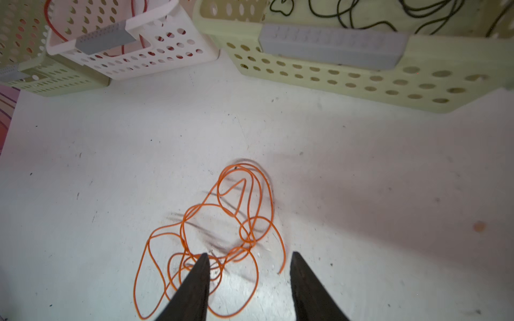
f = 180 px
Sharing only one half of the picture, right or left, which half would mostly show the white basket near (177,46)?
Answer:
left
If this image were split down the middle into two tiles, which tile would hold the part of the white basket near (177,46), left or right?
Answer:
left
